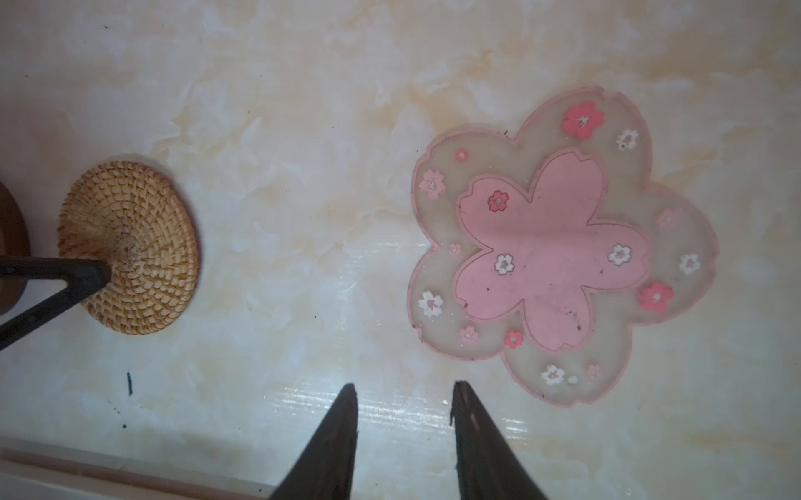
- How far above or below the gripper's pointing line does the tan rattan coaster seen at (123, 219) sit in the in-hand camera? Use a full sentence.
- The gripper's vertical error to the tan rattan coaster seen at (123, 219), expressed in its own frame, is 0.015 meters up.
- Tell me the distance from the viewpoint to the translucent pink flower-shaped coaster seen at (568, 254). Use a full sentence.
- Looking through the camera, the translucent pink flower-shaped coaster seen at (568, 254) is about 0.149 meters away.
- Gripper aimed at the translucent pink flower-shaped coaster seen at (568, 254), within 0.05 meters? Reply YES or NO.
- NO
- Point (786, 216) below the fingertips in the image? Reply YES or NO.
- NO.
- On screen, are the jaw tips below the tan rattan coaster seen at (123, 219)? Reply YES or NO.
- YES.
